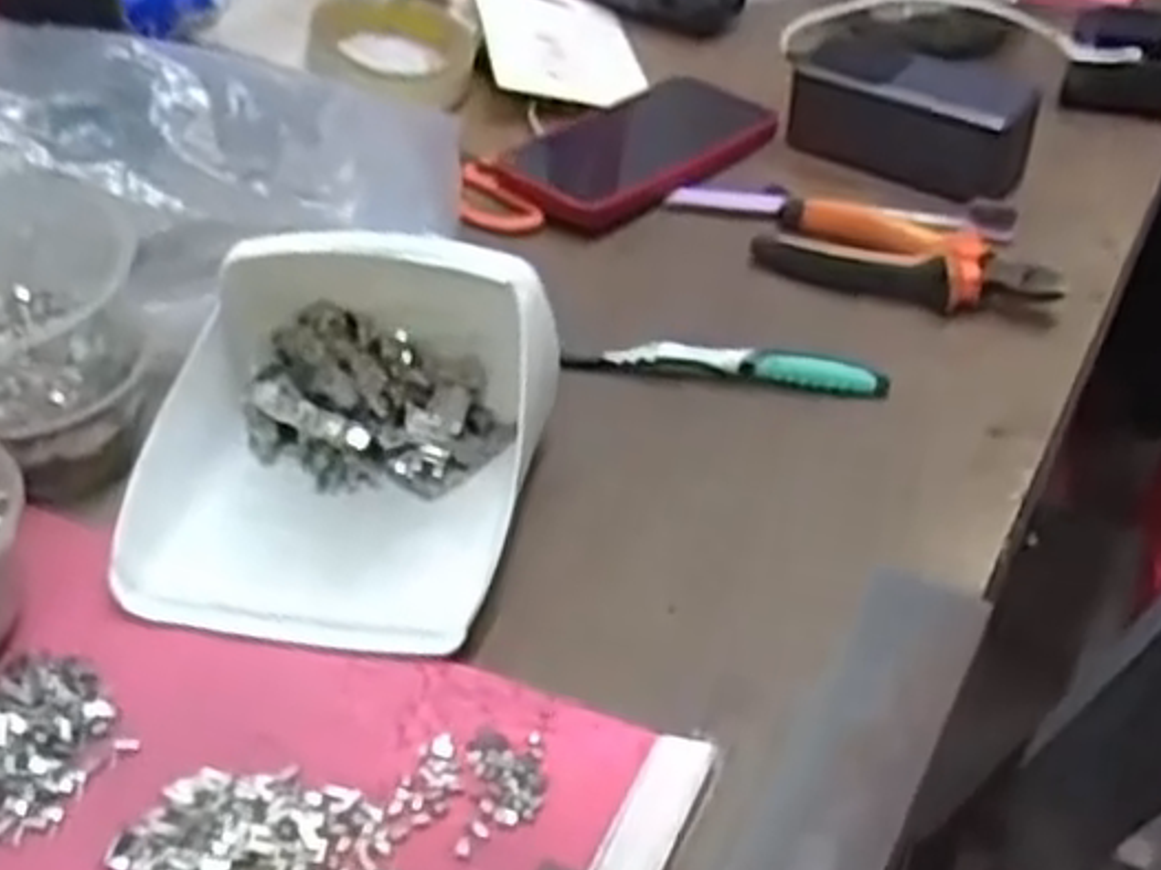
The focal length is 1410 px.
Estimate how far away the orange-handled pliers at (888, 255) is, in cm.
71.2
